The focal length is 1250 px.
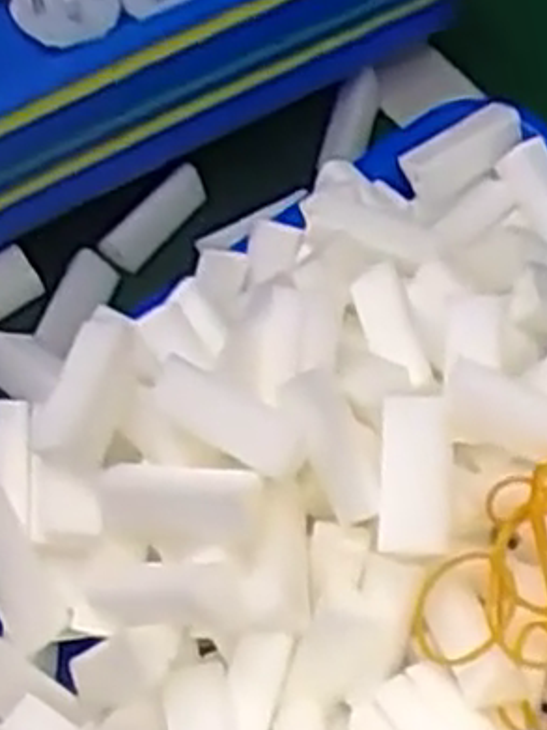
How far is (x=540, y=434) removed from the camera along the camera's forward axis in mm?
367

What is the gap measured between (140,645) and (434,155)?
0.221 meters

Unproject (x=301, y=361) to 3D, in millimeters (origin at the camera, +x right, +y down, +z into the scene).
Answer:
(8, -1, 355)

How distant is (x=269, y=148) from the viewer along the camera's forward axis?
0.512 meters

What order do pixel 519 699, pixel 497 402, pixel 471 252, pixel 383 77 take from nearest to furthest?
pixel 519 699 → pixel 497 402 → pixel 471 252 → pixel 383 77

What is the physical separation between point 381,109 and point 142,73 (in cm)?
12.5

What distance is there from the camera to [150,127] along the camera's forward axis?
0.471 meters

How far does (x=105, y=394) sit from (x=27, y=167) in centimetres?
10.3

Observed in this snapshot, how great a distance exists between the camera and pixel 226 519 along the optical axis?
0.345m

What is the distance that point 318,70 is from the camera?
50.1 centimetres

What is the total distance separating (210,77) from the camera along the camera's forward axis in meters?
0.470

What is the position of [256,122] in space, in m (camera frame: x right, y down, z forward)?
(-0.006, -0.093, 0.503)

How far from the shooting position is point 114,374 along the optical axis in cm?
38.3

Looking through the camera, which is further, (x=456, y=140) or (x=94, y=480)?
(x=456, y=140)

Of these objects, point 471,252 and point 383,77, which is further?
point 383,77

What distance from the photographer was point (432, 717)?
1.100 ft

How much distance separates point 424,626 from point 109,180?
21.4cm

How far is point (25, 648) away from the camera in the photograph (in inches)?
13.84

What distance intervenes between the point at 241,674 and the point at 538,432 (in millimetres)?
113

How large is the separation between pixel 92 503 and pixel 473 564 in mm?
110

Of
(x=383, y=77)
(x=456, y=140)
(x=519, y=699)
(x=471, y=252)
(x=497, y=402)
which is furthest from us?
(x=383, y=77)

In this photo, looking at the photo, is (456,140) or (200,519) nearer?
(200,519)

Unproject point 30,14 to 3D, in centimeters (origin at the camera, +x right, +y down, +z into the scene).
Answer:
(-8.7, -12.5, 47.9)
